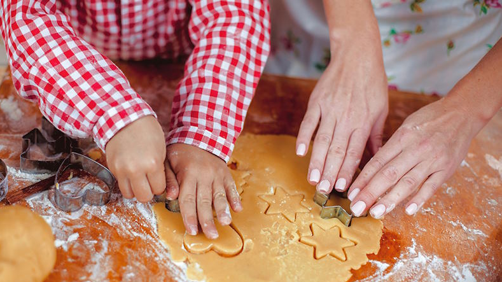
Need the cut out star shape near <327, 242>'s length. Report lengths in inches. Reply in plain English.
About 2.6 in.

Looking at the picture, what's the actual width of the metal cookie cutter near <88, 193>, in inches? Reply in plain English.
About 2.9 in across.

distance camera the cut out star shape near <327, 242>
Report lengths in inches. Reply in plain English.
Estimated at 36.6 in.

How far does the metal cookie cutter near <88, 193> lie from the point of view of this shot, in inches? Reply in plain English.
Its depth is about 36.3 in.

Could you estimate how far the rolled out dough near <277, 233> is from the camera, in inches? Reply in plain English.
36.5 in, roughly.

